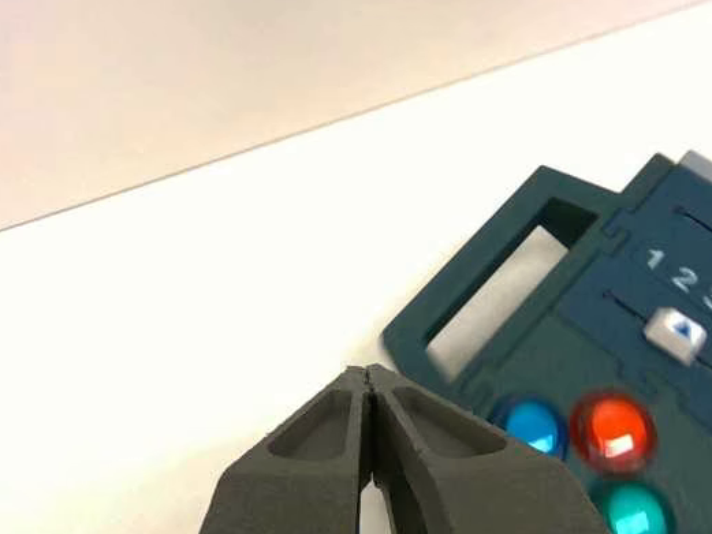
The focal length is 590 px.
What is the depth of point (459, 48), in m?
0.41
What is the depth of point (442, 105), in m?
0.44
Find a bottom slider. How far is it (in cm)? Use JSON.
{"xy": [675, 332], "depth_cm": 26.3}
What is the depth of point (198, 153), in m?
0.43
